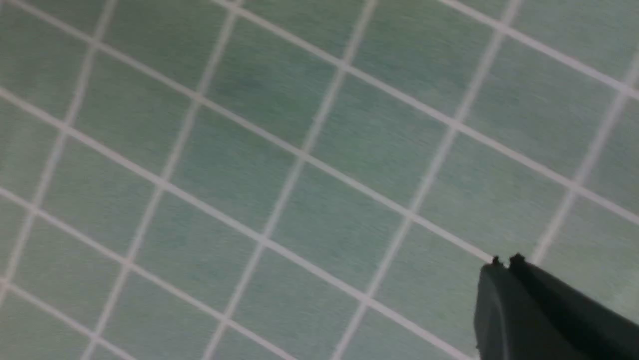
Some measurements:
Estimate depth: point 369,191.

7.2 inches

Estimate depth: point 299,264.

7.4 inches

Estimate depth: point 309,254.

7.4 inches

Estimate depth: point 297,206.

7.3 inches

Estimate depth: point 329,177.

7.2 inches

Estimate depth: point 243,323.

7.7 inches

